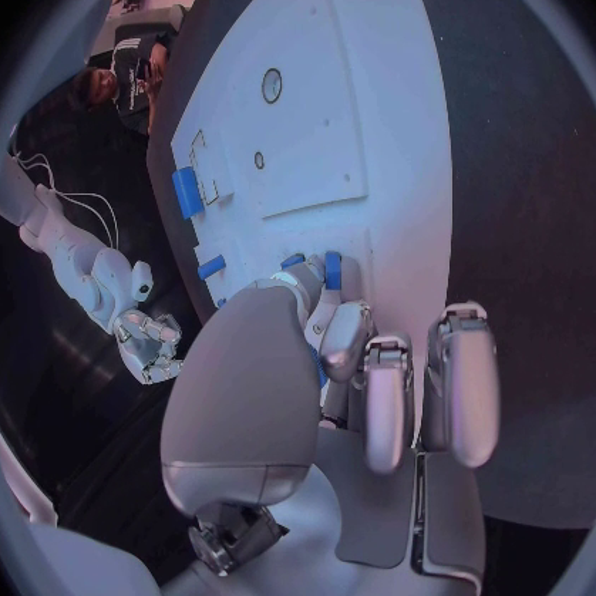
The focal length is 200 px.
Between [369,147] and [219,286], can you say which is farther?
[219,286]

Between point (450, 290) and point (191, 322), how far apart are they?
1073 millimetres

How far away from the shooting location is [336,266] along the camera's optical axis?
13.0 cm

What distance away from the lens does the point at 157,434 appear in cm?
67.0

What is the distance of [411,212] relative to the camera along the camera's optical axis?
0.09 metres

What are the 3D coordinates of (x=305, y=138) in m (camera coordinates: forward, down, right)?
(0.116, -0.087, 0.003)

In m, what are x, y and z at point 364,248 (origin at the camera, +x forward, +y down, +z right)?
(0.121, -0.027, 0.044)

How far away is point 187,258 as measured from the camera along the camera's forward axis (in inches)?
16.66

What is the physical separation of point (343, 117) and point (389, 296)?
0.323ft

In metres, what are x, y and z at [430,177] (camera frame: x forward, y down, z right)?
(0.080, -0.053, 0.069)

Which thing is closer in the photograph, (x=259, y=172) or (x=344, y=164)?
(x=344, y=164)

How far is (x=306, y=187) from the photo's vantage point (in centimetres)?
13.1

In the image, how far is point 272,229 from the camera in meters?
0.18

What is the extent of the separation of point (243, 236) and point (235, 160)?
71 millimetres

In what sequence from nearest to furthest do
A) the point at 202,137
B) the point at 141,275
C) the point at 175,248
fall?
1. the point at 202,137
2. the point at 141,275
3. the point at 175,248

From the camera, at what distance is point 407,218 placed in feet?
0.32

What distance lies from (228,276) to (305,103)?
218 millimetres

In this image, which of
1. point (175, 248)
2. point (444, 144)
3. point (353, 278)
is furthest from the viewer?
point (175, 248)

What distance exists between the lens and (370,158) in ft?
0.32

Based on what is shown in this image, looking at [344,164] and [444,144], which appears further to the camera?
[344,164]

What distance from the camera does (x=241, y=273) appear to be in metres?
0.25

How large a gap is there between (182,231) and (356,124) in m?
0.40
